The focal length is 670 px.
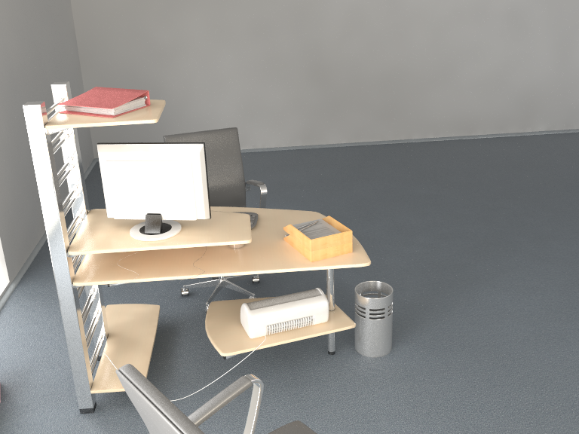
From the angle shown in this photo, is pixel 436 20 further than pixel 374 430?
Yes

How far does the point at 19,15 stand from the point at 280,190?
269cm

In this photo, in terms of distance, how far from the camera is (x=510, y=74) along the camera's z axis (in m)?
7.55

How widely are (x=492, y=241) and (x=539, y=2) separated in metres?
3.53

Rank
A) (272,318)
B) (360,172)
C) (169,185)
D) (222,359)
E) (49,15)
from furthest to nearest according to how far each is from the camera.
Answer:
1. (360,172)
2. (49,15)
3. (222,359)
4. (272,318)
5. (169,185)

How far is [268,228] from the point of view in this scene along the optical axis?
3580 mm

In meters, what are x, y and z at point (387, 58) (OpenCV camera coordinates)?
(1.07, -1.74, 7.37)

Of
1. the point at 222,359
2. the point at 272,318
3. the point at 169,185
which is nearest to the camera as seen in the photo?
the point at 169,185

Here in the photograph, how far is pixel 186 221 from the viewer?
3299 mm

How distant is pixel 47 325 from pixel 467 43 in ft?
17.7

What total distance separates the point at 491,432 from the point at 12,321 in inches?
115

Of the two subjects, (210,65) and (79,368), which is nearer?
(79,368)

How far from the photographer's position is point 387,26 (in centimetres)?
724

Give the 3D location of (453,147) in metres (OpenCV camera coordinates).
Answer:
(1.82, -0.77, 7.46)

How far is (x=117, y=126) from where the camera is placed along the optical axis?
7.40 m

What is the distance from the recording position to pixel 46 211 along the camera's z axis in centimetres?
293

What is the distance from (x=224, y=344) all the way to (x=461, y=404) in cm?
120

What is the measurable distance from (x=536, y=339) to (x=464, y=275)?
0.84m

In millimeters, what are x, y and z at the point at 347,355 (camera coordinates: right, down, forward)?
(325, 771, 3736)

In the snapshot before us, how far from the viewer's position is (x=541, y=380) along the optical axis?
347cm

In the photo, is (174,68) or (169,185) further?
(174,68)

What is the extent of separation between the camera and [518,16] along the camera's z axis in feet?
24.0

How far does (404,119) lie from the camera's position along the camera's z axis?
7638 millimetres
